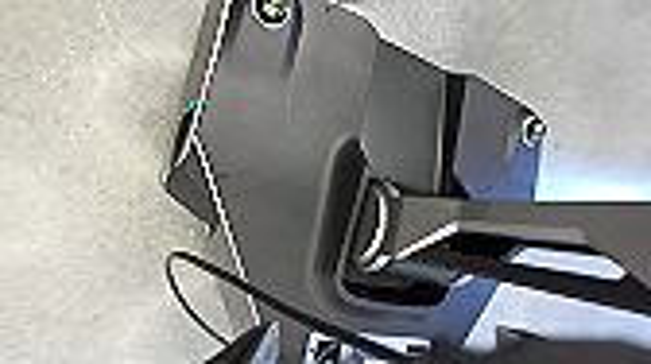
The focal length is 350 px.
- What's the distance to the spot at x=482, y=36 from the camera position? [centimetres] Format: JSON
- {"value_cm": 101.3}
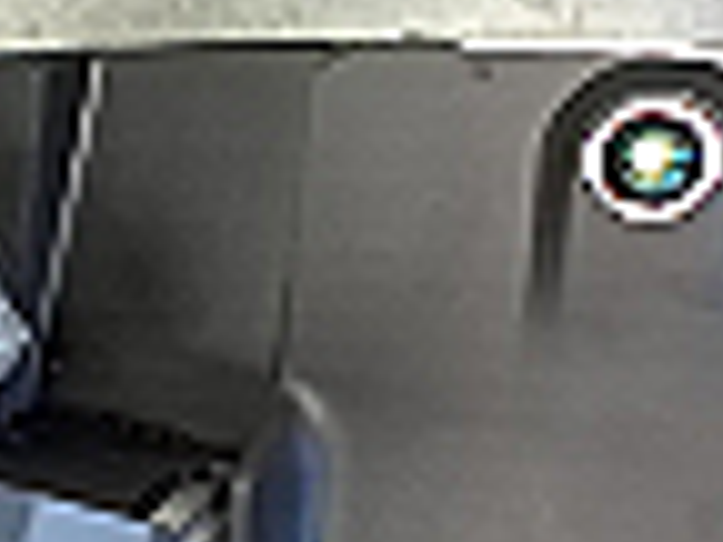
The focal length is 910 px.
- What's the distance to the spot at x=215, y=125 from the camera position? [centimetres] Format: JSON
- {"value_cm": 56.4}
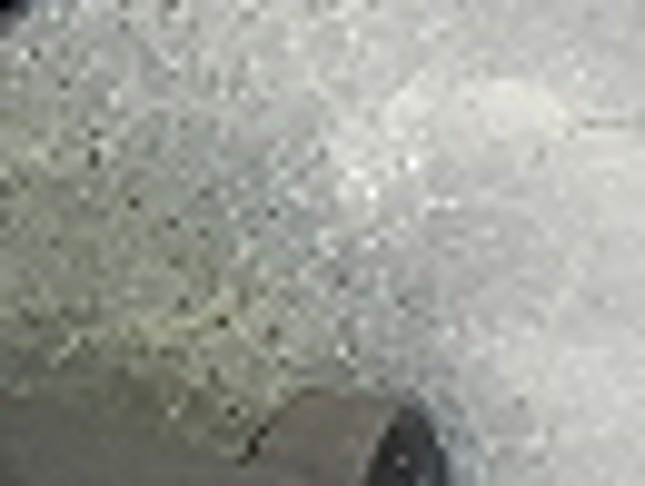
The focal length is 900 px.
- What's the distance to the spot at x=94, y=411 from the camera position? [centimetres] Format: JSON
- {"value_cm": 54.7}
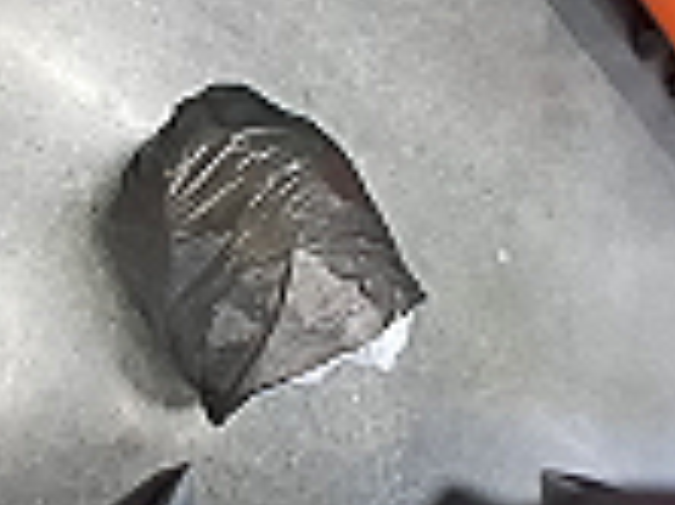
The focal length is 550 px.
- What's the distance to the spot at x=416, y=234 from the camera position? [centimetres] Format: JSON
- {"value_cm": 95.1}
